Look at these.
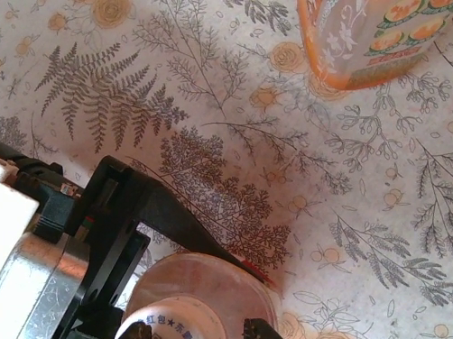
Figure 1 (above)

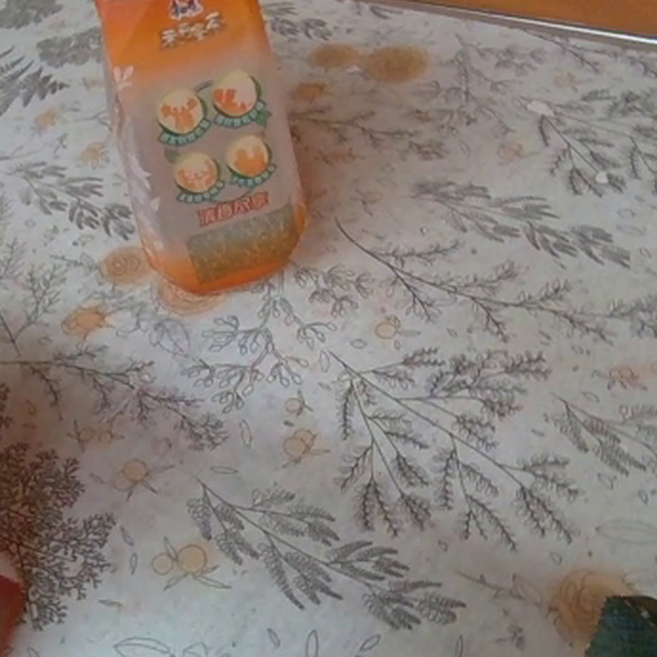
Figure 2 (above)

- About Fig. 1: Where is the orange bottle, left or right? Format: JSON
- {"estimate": "right"}
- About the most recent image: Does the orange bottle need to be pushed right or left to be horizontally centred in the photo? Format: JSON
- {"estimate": "right"}
